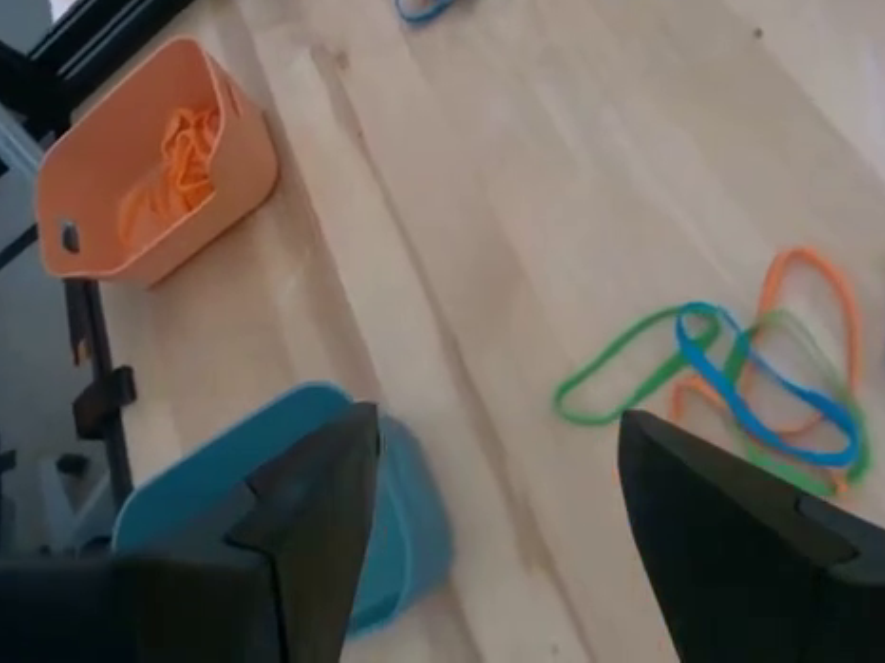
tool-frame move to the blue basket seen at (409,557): Left by 1.0 in; down by 4.1 in; forward by 3.4 in.
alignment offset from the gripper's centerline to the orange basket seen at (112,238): Left by 9.5 in; down by 1.4 in.
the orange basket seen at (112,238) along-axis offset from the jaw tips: 12.6 in.
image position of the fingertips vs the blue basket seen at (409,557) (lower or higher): Higher.
